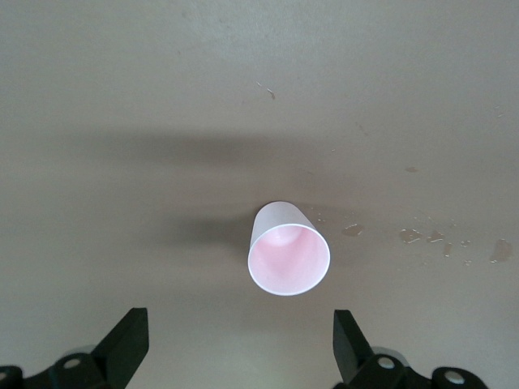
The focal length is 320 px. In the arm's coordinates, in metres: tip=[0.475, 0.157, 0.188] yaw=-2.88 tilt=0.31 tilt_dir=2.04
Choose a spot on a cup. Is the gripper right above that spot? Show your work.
Cup: pixel (303, 267)
Spot straight below the gripper: (240, 186)
Gap right in the image ≈ 0.063 m
Gap up in the image ≈ -0.072 m
Image right, in the arm's axes = (cos(yaw), sin(yaw)) = (cos(-2.88), sin(-2.88)) = (-0.966, -0.259)
Image up, in the arm's axes = (-sin(yaw), cos(yaw)) = (0.259, -0.966)
Move = gap right × image right + gap up × image up = 0.063 × (-0.966, -0.259) + (-0.072) × (0.259, -0.966) = (-0.080, 0.053) m
Goal = tip + move = (0.475, 0.157) + (-0.080, 0.053) = (0.395, 0.210) m
Length of the move = √((-0.080)² + 0.053²) = 0.096 m
Lined up (within 0.02 m)? 0.096 ≥ 0.02, so no
